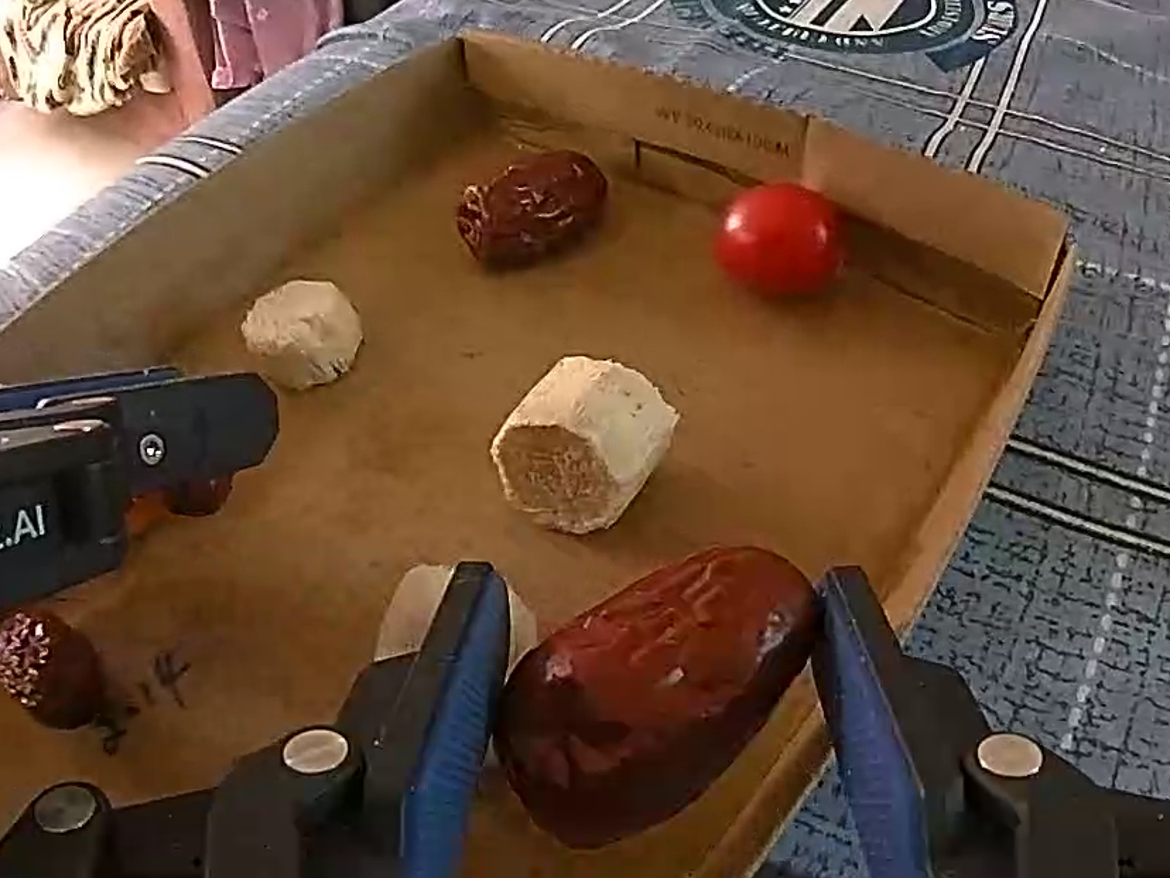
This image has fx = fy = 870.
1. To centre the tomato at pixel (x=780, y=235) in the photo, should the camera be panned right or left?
right
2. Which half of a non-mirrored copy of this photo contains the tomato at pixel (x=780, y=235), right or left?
right
